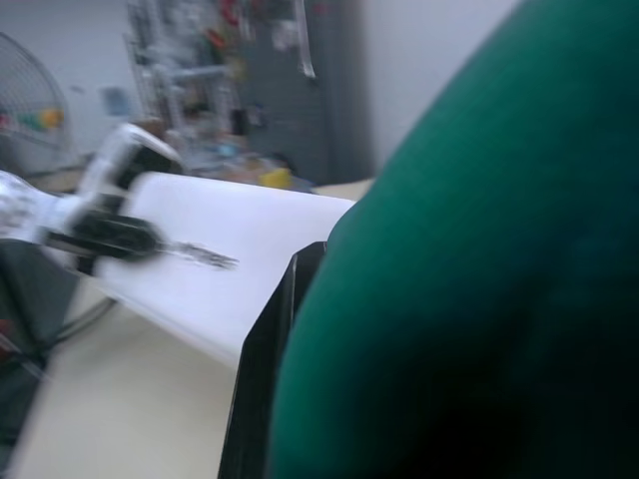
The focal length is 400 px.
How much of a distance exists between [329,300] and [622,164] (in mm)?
46

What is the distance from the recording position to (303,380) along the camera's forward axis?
63mm

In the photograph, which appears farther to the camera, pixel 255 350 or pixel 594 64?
pixel 255 350

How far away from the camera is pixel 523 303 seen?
5.7 centimetres

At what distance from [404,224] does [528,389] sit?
31mm

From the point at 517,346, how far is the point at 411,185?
0.095ft

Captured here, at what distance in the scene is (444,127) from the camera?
0.061 metres

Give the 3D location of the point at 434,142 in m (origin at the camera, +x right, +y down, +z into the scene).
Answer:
(0.019, -0.015, 0.061)

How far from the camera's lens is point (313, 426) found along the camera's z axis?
0.061 m

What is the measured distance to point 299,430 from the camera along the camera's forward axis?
2.43 inches

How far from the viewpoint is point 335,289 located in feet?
0.210

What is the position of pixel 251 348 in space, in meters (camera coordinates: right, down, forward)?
(-0.011, 0.020, 0.071)

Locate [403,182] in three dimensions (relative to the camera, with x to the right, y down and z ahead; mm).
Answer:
(14, -9, 63)

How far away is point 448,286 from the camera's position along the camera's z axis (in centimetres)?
5.7

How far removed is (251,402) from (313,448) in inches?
0.49

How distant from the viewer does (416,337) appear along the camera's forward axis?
5.8 centimetres

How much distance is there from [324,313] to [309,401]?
0.046 ft

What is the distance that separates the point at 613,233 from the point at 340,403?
4.6 centimetres

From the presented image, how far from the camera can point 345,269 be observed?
6.4cm
